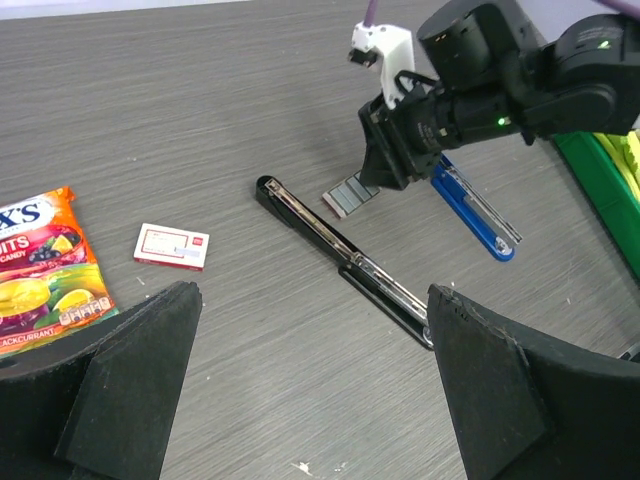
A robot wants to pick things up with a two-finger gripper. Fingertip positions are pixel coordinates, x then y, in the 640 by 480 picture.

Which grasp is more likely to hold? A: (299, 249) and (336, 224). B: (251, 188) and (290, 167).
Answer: A

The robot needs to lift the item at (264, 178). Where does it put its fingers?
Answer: [[302, 257], [345, 227]]

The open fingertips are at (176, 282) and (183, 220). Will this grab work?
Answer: Yes

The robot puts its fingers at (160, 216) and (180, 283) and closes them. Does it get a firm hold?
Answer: Yes

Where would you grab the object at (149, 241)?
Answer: [[166, 276], [179, 223]]

